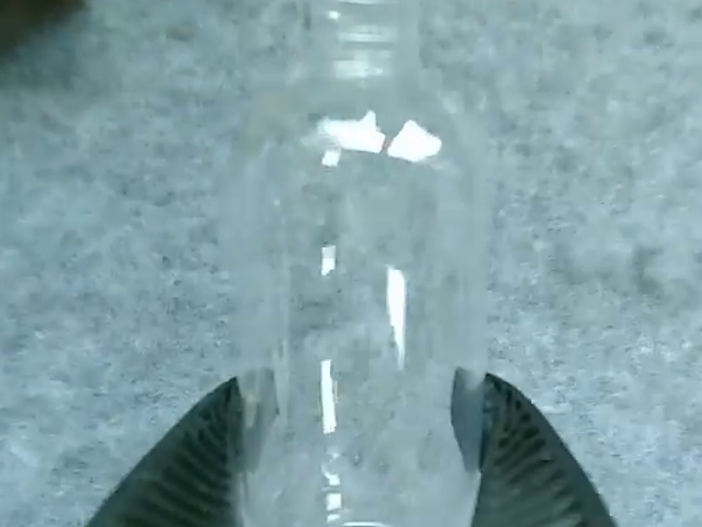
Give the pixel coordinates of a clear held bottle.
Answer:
(361, 213)

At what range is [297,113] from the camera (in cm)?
16.6

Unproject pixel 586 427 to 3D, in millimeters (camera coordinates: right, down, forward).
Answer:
(74, 52, 194)

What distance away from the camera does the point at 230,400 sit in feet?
0.347

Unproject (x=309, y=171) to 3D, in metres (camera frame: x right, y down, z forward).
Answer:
(-0.010, -0.023, 0.159)

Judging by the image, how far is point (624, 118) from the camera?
7.34 inches

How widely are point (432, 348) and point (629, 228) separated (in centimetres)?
7.6

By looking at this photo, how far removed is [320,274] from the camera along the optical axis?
0.525 feet

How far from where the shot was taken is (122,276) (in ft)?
0.573

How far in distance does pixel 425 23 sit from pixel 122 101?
8.5cm

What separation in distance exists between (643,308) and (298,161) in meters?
0.117

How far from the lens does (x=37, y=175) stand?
170 mm

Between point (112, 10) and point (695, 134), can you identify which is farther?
point (695, 134)

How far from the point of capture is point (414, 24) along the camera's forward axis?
0.581 feet

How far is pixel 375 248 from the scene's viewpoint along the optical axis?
0.526ft

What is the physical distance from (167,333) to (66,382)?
0.029 meters

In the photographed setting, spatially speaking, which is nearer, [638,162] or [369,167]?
[369,167]
